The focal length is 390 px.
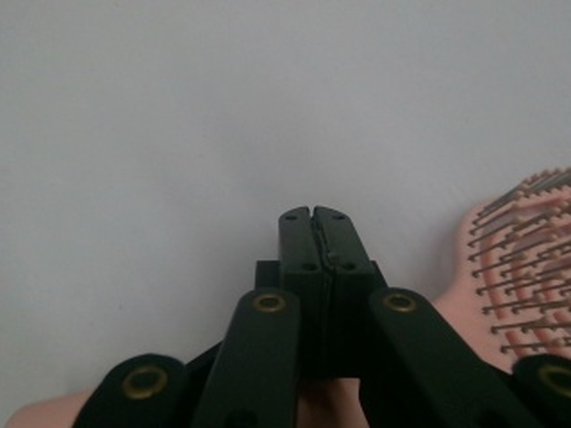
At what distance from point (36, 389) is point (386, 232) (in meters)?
0.11

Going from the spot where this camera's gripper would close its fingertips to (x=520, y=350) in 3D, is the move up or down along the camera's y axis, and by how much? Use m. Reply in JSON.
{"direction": "down", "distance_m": 0.028}

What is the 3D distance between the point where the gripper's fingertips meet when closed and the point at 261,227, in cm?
1.7

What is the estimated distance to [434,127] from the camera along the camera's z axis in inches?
5.77

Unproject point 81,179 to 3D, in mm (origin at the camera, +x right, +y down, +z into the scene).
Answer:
(-63, -11, 118)

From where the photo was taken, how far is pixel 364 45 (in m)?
0.16

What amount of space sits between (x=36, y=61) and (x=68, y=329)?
92 mm

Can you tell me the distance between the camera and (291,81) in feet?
0.47

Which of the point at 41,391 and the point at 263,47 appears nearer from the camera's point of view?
the point at 41,391

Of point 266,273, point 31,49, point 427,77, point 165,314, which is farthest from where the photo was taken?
point 427,77

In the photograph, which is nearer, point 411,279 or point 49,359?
point 49,359

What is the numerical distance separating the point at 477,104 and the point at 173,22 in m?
0.12

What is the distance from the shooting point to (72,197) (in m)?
0.12

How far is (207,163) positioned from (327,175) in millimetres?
40

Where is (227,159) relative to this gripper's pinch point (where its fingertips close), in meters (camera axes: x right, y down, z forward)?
(-0.026, -0.024, 0.016)

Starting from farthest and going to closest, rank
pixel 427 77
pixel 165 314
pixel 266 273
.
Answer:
pixel 427 77
pixel 165 314
pixel 266 273

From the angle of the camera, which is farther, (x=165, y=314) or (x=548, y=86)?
(x=548, y=86)

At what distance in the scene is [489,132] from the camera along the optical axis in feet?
0.49

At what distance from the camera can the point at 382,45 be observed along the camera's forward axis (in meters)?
0.16

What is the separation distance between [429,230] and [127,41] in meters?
0.13

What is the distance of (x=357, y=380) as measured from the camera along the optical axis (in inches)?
3.29

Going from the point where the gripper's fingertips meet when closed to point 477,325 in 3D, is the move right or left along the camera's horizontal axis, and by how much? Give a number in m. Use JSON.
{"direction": "right", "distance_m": 0.042}

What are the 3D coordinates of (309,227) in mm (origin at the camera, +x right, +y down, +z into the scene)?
(6, 3, 90)

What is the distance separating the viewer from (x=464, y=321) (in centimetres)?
9.9

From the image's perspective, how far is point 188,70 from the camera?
0.14 m

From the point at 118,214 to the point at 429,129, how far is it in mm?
113

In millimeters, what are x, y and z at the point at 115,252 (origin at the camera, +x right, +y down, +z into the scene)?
(-50, 11, 112)
